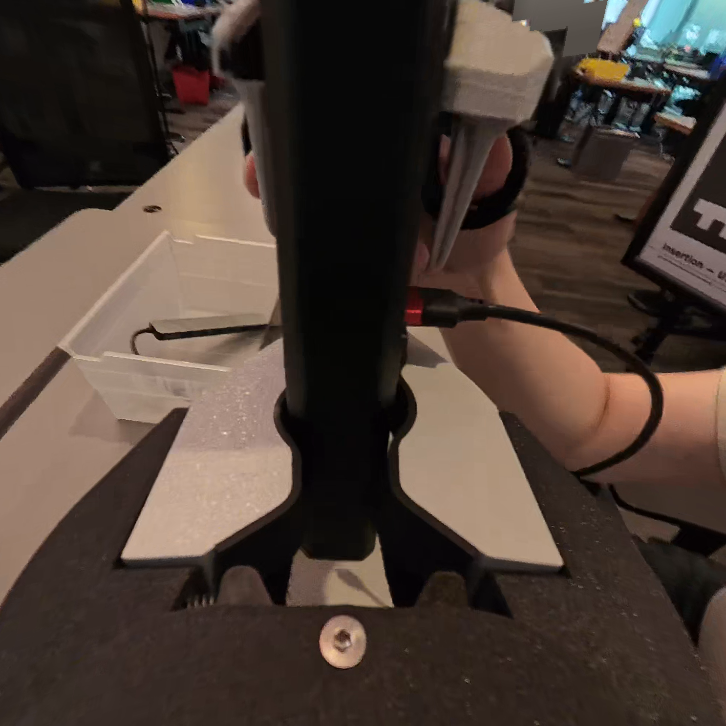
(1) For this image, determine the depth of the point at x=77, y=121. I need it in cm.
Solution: 120.2 cm
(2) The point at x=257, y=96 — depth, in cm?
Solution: 8.6 cm
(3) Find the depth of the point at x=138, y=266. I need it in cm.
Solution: 38.9 cm
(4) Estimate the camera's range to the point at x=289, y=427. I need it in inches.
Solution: 3.6 in
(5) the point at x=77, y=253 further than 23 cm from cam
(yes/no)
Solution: Yes
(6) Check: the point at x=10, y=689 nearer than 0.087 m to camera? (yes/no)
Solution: Yes
